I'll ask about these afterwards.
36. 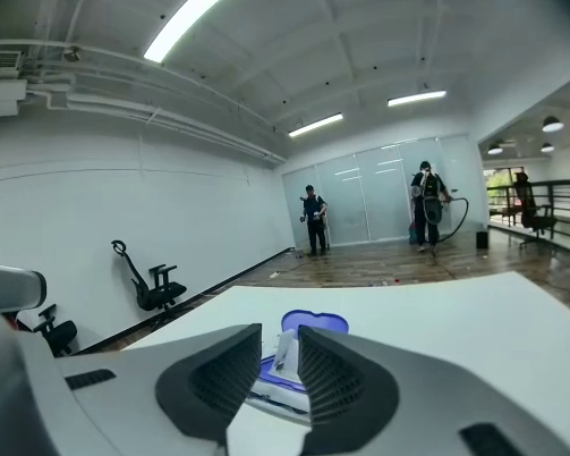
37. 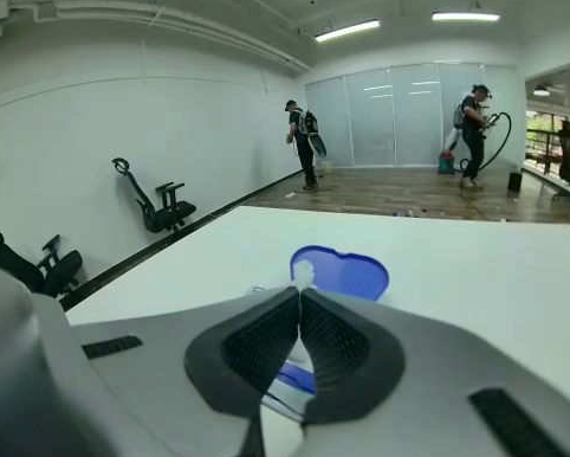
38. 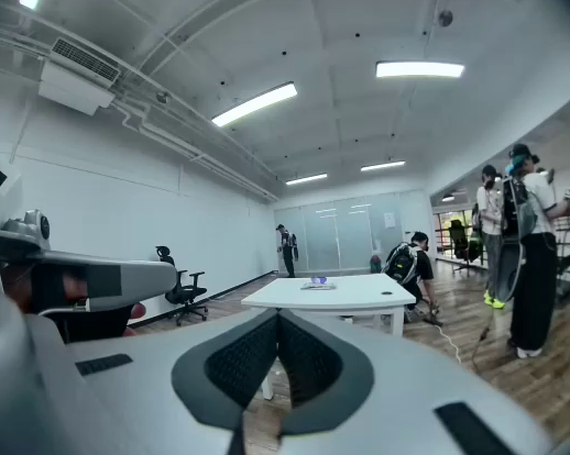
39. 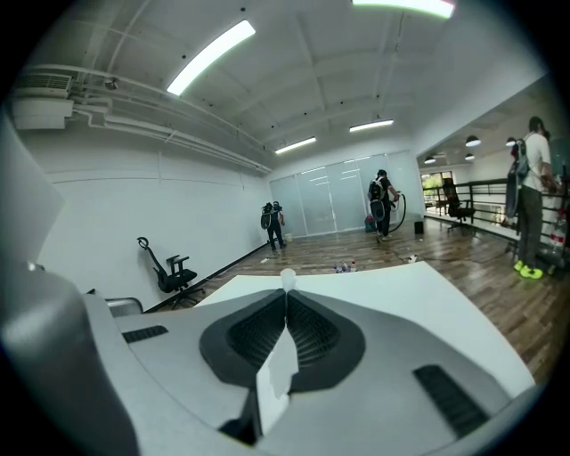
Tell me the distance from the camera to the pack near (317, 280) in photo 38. 3.5 feet
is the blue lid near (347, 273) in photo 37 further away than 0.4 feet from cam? yes
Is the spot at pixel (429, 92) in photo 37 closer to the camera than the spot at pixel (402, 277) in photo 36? no
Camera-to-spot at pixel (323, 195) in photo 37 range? 8.6 feet
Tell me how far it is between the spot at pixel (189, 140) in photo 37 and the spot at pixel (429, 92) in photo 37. 15.0 feet
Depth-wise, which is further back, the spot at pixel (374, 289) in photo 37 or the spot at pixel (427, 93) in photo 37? the spot at pixel (427, 93) in photo 37
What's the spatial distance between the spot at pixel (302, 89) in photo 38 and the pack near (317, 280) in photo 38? 10.3 feet
